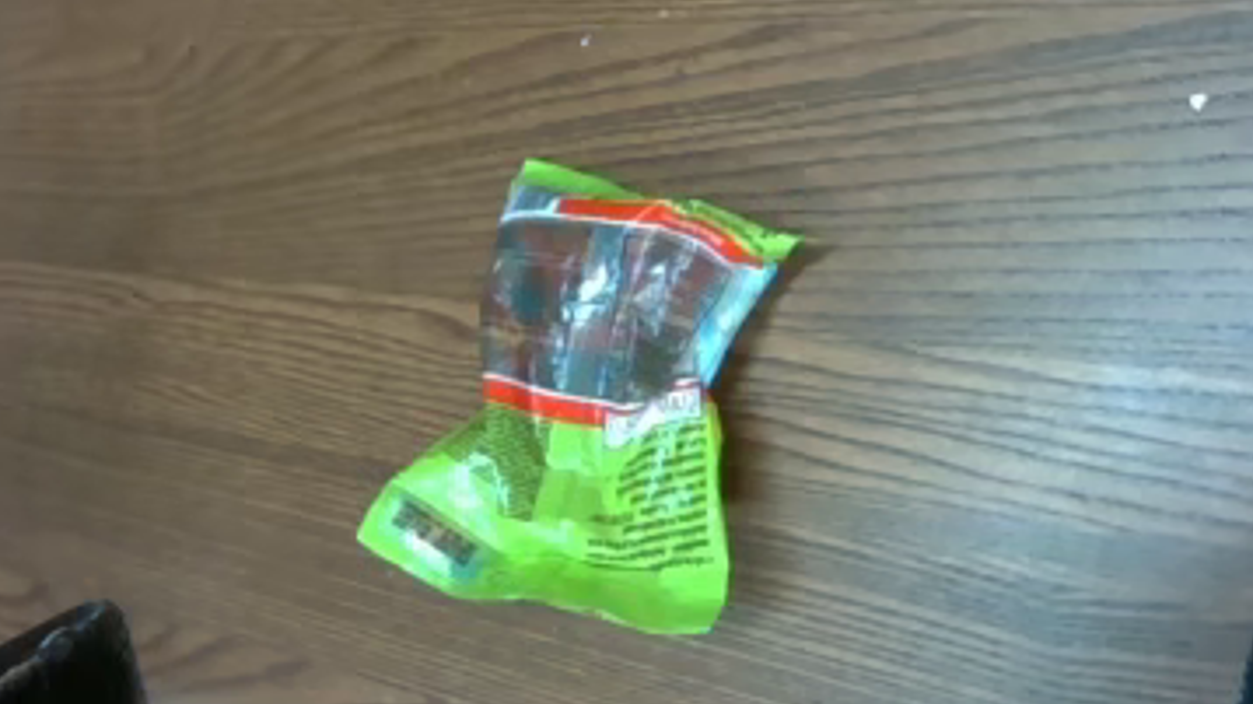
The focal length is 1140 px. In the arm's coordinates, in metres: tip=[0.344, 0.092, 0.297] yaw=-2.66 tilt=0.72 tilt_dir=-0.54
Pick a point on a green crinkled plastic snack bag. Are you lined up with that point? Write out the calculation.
Green crinkled plastic snack bag: pixel (558, 506)
Where the gripper would land, going straight down: (1075, 505)
Offset right in the picture ≈ -0.171 m
Offset up in the picture ≈ -0.003 m
Picture right, in the arm's axes = (cos(yaw), sin(yaw)) = (cos(-2.66), sin(-2.66)) = (-0.886, -0.463)
Picture up, in the arm's axes = (-sin(yaw), cos(yaw)) = (0.463, -0.886)
Move = offset right × picture right + offset up × picture up = -0.171 × (-0.886, -0.463) + (-0.003) × (0.463, -0.886) = (0.150, 0.082) m
Goal = tip + move = (0.344, 0.092) + (0.150, 0.082) = (0.494, 0.174) m
Distance to move = √(0.150² + 0.082²) = 0.171 m
Lined up (within 0.02 m)? 0.171 ≥ 0.02, so no
